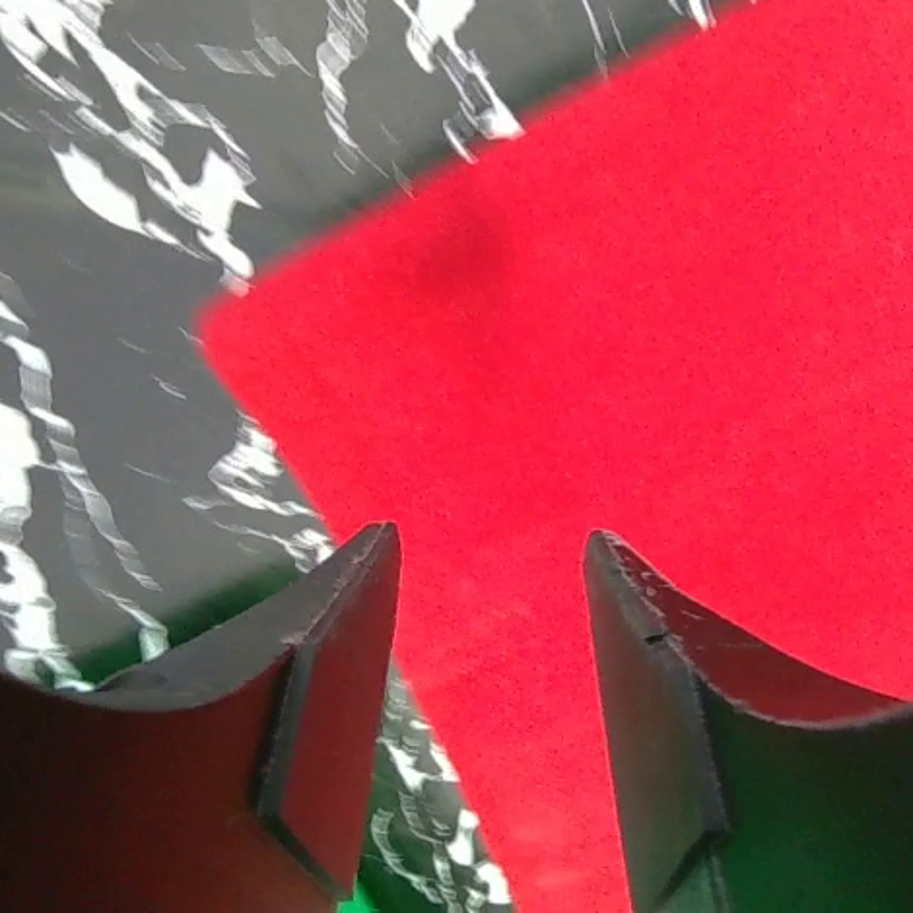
> How much more forward travel do the fingers need to be level with the red cloth at (750, 331)?
0.081 m.
> How much do the fingers need to go left or right to get in line with the red cloth at (750, 331)?
0.071 m right.
